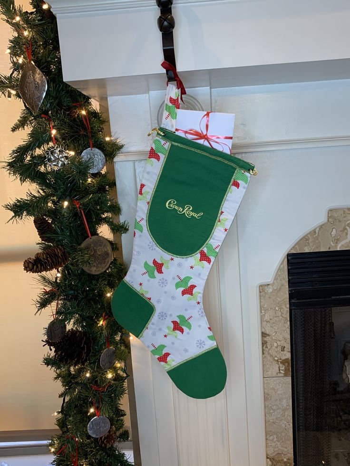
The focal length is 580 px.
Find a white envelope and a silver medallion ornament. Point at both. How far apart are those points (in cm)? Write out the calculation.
White envelope: pixel (207, 128), depth ≈ 96.7 cm
Silver medallion ornament: pixel (32, 86), depth ≈ 94.4 cm
Difference in the image plane ≈ 29.4 cm
Depth difference = 96.7 - 94.4 = 2.3 cm
Distance = √(difference in the image plane² + depth difference²) = √(29.4² + 2.3²) = 29.5 cm
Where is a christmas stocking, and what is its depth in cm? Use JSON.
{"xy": [180, 253], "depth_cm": 99.0}
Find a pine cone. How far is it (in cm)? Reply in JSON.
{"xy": [72, 347], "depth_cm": 101.8}
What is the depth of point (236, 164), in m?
0.957
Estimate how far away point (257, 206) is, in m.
1.075
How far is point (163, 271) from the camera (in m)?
1.004
